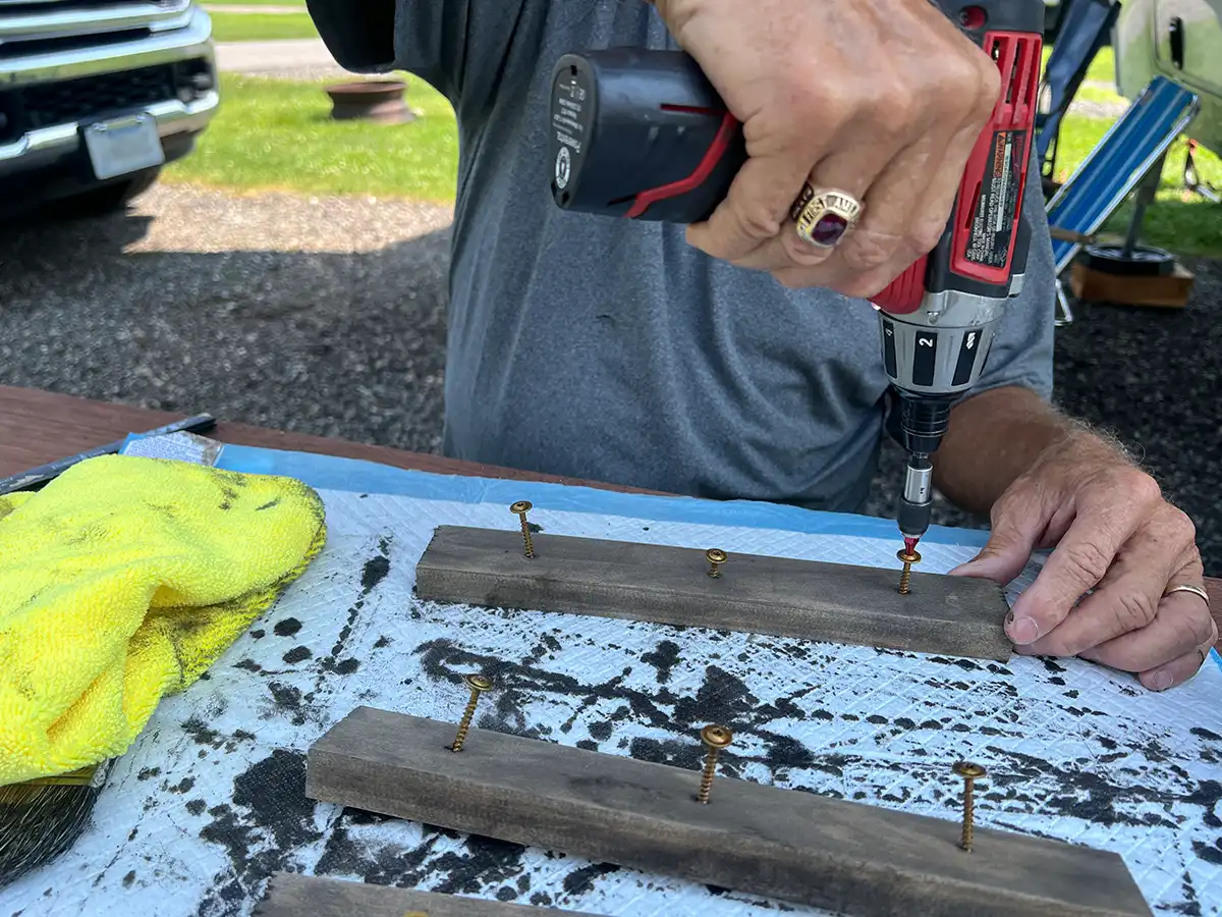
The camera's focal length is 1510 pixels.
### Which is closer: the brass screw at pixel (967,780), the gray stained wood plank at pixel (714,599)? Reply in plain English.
The nearer to the camera, of the brass screw at pixel (967,780) and the gray stained wood plank at pixel (714,599), is the brass screw.

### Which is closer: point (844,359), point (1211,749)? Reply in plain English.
The nearer to the camera, of point (844,359) and point (1211,749), is point (1211,749).

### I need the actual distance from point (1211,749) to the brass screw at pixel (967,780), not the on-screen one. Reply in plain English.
The real-world distance between point (1211,749) and the brass screw at pixel (967,780) is approximately 14.3cm.

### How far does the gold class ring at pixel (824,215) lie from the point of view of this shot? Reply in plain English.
The camera is separated from the gold class ring at pixel (824,215) by 61.0cm.

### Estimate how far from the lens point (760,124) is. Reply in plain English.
The depth of point (760,124) is 59.1cm.

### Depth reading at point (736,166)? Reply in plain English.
Point (736,166) sits 61.4cm from the camera.

